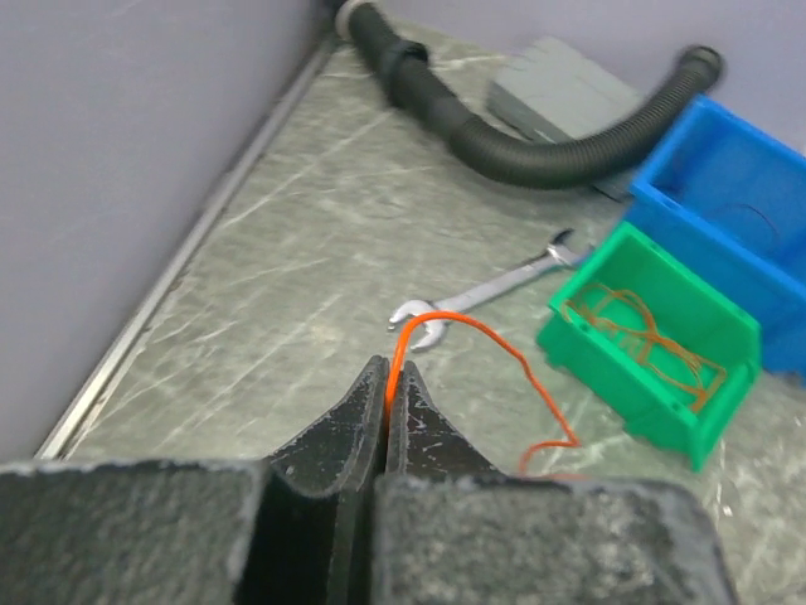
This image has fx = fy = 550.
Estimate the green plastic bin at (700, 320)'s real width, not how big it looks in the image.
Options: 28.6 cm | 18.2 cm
18.2 cm

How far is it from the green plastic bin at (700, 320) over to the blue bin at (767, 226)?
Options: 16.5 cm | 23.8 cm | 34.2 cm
16.5 cm

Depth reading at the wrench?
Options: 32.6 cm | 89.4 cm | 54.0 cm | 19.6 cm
54.0 cm

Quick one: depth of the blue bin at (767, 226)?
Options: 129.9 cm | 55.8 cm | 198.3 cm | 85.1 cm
55.8 cm

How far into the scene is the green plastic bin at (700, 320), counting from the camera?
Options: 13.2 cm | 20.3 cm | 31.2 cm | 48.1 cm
48.1 cm

